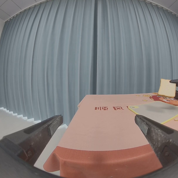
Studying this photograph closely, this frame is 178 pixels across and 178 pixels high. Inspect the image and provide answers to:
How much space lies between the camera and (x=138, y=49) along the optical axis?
1.04 meters

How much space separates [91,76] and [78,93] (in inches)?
13.19

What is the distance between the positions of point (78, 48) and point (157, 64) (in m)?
1.46

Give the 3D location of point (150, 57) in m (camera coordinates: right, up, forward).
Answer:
(1.089, 0.536, 1.035)

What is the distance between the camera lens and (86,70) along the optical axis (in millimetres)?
1146

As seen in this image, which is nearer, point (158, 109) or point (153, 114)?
point (153, 114)

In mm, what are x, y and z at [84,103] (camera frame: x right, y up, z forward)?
(-29, -89, 462)

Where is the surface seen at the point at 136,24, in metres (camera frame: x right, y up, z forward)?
(0.878, 1.199, 0.966)

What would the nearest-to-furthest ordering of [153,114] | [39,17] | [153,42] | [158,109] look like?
[153,114] → [158,109] → [153,42] → [39,17]

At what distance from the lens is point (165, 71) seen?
1.02m

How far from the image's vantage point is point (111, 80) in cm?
115.1

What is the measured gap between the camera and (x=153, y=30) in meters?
0.92

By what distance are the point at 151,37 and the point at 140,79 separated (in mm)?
847

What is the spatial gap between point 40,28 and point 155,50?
230.5 centimetres

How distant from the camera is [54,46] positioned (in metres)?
1.16

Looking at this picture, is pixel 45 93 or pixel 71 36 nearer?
pixel 71 36

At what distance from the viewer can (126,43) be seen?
104.4cm

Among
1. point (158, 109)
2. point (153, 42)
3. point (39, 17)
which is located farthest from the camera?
point (39, 17)

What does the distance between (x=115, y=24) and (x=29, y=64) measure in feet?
5.84

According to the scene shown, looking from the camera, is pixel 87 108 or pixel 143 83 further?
pixel 143 83

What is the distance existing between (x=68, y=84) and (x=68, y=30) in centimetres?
94.3

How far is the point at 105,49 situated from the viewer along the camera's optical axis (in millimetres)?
1106

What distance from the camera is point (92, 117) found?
0.29 metres
